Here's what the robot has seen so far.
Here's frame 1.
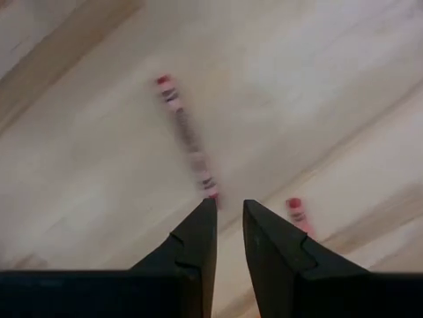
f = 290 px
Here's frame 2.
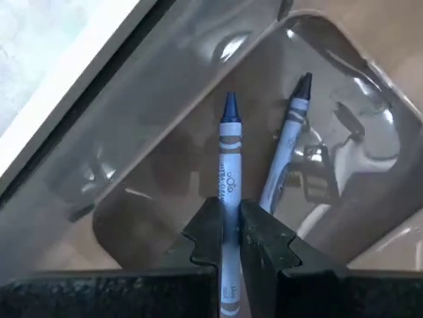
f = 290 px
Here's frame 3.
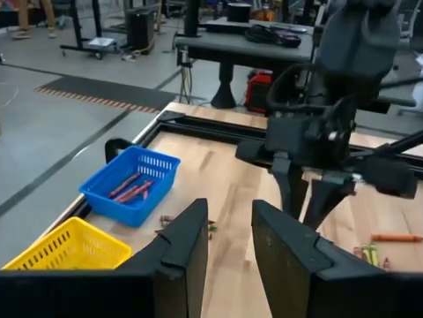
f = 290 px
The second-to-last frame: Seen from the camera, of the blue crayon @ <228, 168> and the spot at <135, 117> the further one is the spot at <135, 117>.
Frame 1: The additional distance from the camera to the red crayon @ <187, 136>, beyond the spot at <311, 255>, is 0.117 m.
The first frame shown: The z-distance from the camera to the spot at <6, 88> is 0.167 m.
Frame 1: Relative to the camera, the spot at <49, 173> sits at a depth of 0.183 m.
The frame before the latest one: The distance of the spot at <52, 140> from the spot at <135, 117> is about 0.049 m.
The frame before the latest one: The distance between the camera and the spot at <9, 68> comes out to 0.969 m.
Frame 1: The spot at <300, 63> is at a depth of 0.175 m.
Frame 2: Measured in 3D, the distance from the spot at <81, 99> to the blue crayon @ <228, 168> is 0.096 m.
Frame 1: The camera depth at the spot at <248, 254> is 0.096 m.
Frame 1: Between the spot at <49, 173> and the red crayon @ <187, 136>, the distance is 0.093 m.
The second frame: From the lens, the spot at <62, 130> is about 0.153 m away.
